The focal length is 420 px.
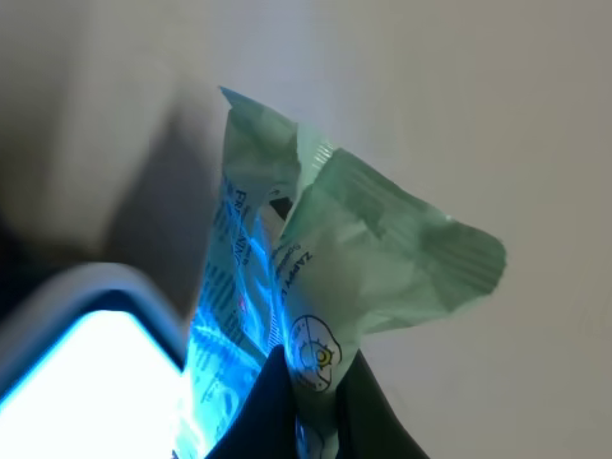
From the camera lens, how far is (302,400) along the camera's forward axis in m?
0.070

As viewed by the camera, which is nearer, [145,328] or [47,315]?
[47,315]

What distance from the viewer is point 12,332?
104mm

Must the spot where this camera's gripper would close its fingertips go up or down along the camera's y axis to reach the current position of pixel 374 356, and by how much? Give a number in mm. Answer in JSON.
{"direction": "down", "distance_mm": 27}

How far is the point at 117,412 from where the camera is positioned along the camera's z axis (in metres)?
0.126

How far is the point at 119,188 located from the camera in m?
0.168

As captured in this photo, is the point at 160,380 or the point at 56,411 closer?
the point at 56,411

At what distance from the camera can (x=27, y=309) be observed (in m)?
0.107

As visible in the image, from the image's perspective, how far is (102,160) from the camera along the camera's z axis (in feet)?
0.539

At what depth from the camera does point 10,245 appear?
0.590 feet

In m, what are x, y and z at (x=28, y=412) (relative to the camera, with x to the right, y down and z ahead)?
(-0.070, 0.046, 0.104)

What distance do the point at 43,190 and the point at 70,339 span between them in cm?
8.6

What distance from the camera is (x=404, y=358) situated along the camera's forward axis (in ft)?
0.655

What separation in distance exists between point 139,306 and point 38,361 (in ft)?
0.106

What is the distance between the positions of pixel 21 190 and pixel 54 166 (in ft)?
0.066

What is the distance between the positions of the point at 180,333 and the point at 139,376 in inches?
0.85

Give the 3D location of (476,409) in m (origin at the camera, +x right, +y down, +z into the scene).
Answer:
(0.088, 0.093, 0.213)

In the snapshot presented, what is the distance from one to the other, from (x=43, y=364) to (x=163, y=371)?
4.2 cm

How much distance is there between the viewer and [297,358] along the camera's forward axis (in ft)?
0.251

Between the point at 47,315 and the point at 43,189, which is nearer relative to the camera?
the point at 47,315

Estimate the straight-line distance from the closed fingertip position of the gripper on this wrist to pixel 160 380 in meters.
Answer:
0.069

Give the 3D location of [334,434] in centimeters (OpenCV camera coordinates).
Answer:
(0.4, 3.1, 6.3)

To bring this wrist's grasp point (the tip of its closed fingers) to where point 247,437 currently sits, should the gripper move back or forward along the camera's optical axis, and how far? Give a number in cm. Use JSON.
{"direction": "back", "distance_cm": 3.7}

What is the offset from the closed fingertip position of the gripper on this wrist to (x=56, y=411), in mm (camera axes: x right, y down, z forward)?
(-67, 14, 16)

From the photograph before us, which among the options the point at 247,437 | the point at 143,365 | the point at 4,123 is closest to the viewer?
the point at 247,437

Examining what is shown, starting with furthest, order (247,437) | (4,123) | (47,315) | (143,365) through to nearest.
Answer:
(4,123)
(143,365)
(47,315)
(247,437)
